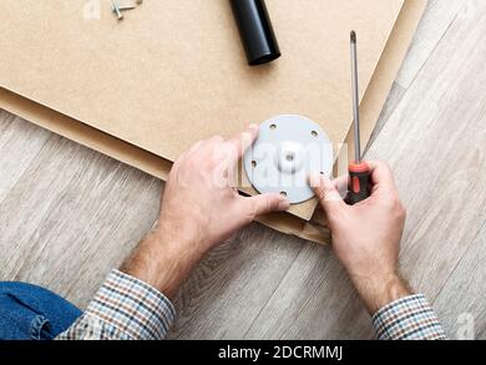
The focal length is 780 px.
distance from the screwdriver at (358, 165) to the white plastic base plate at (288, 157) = 8.9 centimetres
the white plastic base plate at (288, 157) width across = 10.6 centimetres
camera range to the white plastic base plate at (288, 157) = 93.8 centimetres
